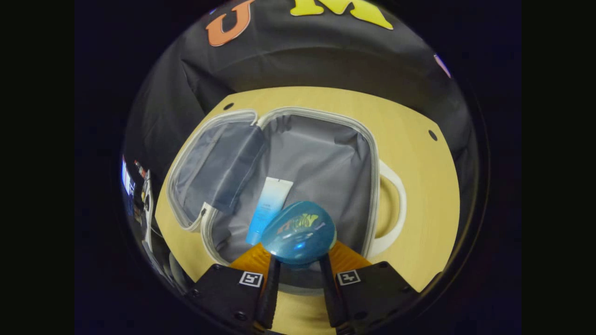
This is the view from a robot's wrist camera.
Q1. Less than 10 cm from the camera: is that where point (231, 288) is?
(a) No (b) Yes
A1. b

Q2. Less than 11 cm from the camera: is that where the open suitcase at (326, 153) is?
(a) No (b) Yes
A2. a

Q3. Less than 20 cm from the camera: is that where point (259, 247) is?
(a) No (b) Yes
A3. b

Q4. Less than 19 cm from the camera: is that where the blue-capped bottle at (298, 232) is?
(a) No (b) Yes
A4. b

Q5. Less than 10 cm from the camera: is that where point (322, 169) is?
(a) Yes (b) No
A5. b

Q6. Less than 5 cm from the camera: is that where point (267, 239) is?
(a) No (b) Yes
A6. a

